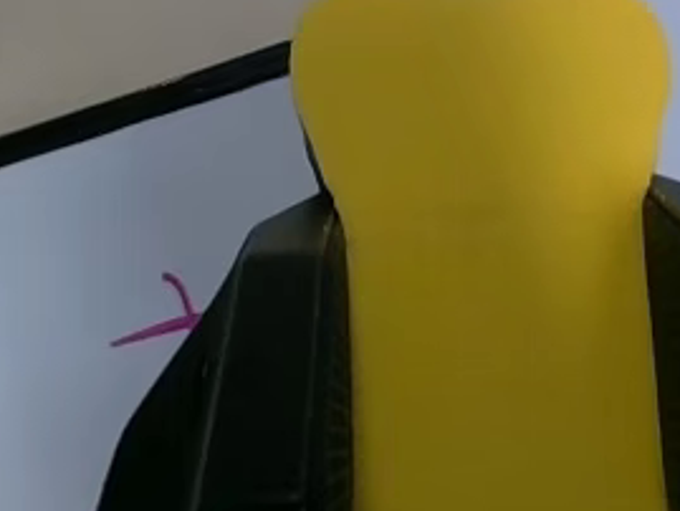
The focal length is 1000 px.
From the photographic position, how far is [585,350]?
8.7 centimetres

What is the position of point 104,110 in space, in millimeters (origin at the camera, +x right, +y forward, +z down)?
(-33, 143, -21)

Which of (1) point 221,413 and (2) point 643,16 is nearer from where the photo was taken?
(1) point 221,413

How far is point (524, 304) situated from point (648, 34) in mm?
30

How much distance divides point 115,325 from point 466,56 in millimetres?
65

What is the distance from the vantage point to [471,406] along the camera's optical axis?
8.7 cm

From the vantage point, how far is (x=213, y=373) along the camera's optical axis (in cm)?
7.1

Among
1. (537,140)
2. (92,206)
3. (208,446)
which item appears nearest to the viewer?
(208,446)

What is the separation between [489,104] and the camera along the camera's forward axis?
0.092 m

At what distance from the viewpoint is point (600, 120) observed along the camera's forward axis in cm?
9.2

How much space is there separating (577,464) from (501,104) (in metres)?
0.033

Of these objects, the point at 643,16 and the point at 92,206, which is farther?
the point at 92,206

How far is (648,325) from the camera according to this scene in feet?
0.286

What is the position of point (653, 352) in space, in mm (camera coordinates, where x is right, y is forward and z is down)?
(27, 86, 8)

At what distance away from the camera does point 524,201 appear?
91 millimetres

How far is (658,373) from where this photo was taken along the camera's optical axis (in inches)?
3.33

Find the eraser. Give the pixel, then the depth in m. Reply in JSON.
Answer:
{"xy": [494, 289], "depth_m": 0.090}
